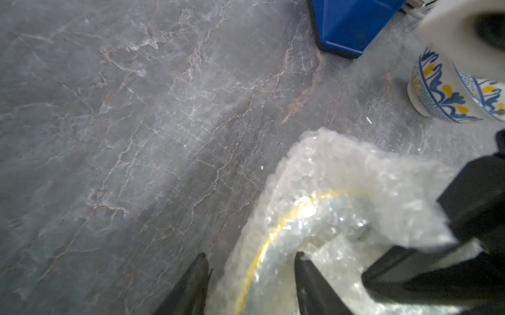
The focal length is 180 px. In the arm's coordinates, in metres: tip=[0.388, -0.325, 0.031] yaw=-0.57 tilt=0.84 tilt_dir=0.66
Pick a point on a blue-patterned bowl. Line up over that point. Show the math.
Blue-patterned bowl: pixel (449, 95)
Going straight down, the gripper lands at: (239, 251)
Error right in the picture ≈ 0.214 m
Error up in the picture ≈ 0.135 m
Picture right, in the arm's axes = (cos(yaw), sin(yaw)) = (cos(-0.57), sin(-0.57)) = (0.842, -0.540)
Picture up, in the arm's axes = (-sin(yaw), cos(yaw)) = (0.540, 0.842)
Move = error right * picture right + error up * picture up = 0.214 * (0.842, -0.540) + 0.135 * (0.540, 0.842) = (0.253, -0.002) m
Target = tip + move = (0.388, -0.325) + (0.253, -0.002) = (0.641, -0.327) m
Length of the move = sqrt(0.253^2 + (-0.002)^2) = 0.253 m
Lined up before the move (within 0.02 m)? 0.253 >= 0.02, so no
